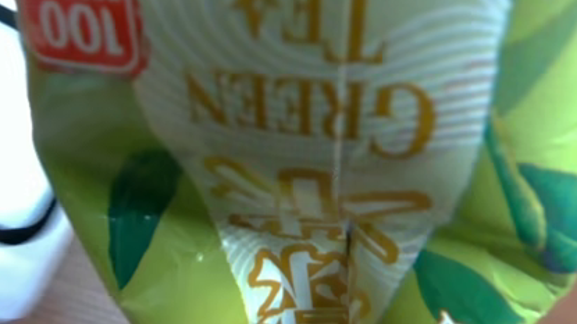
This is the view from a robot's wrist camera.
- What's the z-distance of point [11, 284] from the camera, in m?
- It's 0.18 m away.
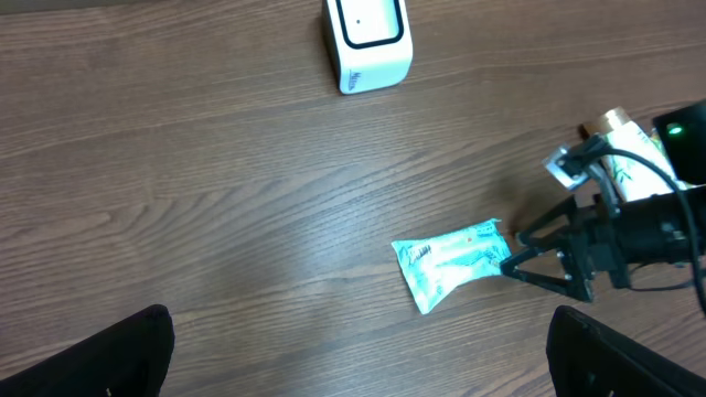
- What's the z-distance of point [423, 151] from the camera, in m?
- It's 0.46 m away.
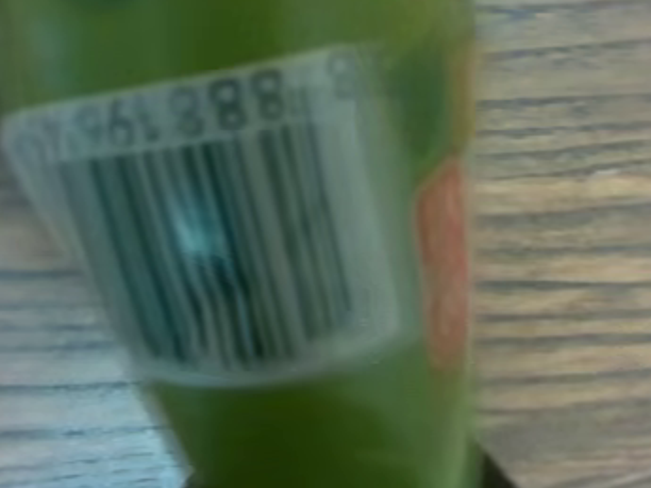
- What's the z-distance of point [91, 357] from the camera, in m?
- It's 0.11 m away.
